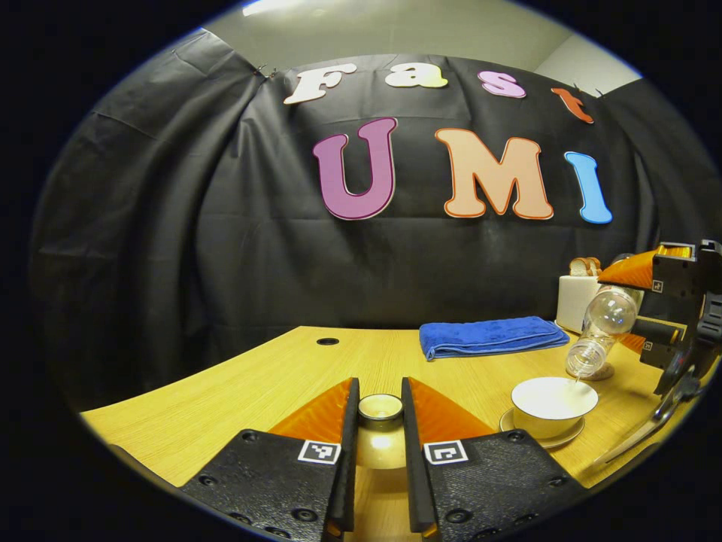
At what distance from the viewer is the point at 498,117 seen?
21.82 inches

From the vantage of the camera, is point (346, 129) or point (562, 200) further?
point (346, 129)

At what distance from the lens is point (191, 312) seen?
54.6 centimetres

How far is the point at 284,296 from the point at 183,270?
0.323 meters

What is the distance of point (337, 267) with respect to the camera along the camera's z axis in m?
0.686

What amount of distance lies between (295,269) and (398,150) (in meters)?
0.508

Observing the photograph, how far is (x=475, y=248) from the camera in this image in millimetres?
594

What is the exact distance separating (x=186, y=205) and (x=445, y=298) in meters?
0.785

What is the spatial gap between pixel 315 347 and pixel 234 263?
0.375 metres

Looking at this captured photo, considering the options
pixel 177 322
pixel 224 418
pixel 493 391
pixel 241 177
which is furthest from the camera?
pixel 241 177

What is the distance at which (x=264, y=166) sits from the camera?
0.680m

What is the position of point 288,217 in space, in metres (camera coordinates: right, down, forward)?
(-0.224, -0.186, 0.697)

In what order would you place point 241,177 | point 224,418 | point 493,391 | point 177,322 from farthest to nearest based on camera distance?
point 241,177 > point 177,322 > point 493,391 > point 224,418

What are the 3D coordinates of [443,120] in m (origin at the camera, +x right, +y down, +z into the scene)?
(0.251, -0.556, 0.599)

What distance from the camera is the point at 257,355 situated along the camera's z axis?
433 mm

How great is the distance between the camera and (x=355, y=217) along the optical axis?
65.2 centimetres

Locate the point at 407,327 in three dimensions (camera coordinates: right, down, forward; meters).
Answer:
(0.128, 0.179, 0.648)

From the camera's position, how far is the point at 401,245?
0.641 m

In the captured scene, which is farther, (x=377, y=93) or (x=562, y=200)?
(x=377, y=93)

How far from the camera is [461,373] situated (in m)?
0.339

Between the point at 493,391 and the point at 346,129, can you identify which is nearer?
the point at 493,391

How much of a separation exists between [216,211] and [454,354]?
746mm

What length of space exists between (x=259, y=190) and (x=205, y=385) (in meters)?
0.636
